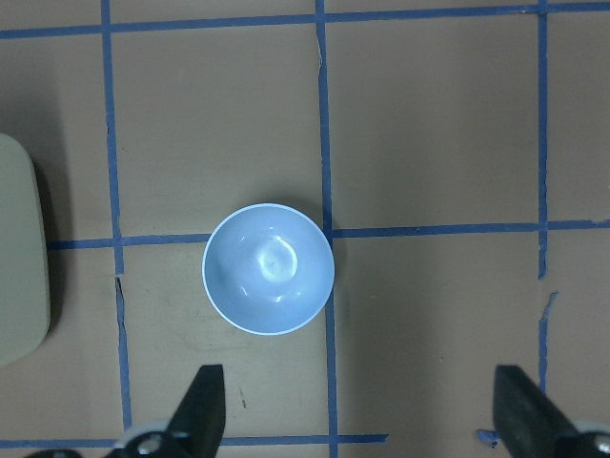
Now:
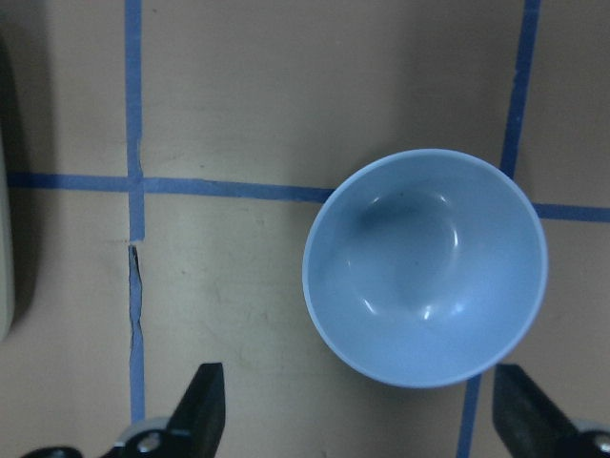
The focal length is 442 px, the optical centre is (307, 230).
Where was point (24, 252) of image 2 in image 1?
[55, 287]
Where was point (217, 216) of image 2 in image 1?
[164, 255]
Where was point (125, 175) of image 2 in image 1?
[111, 237]
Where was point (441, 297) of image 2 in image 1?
[296, 289]
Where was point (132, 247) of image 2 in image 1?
[117, 278]
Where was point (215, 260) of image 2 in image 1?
[165, 281]
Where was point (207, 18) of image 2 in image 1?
[151, 150]
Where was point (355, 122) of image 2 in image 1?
[235, 195]
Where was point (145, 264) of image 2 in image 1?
[125, 288]
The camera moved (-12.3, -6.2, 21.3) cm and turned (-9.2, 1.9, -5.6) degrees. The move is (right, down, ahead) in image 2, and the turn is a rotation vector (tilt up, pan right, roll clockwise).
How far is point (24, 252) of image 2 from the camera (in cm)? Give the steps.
Same point in image 1: (55, 287)
Lens distortion: small
With the camera's turn undone = (55, 287) rotated by (9.2, -1.9, 5.6) degrees = (35, 190)
Shift in y = 190 - 252 = -62 px
Pixels from centre = 190 - 230 = -40 px
Depth = (focal length * move down - pixels from centre * move ahead) / shift = (442 * (-6.2) - (-40) * 21.3) / (-62) = (-2740.4 - (-852)) / (-62) = -1888.4 / (-62) = 30.5 cm
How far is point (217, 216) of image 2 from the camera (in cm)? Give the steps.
Same point in image 1: (164, 255)
Lens distortion: small
With the camera's turn undone = (164, 255) rotated by (9.2, -1.9, 5.6) degrees = (148, 169)
Shift in x = 148 - 217 = -69 px
Pixels from centre = 148 - 307 = -159 px
Depth = (focal length * move right - pixels from centre * move ahead) / shift = (442 * (-12.3) - (-159) * 21.3) / (-69) = (-5436.6 - (-3386.7)) / (-69) = -2049.9 / (-69) = 29.7 cm
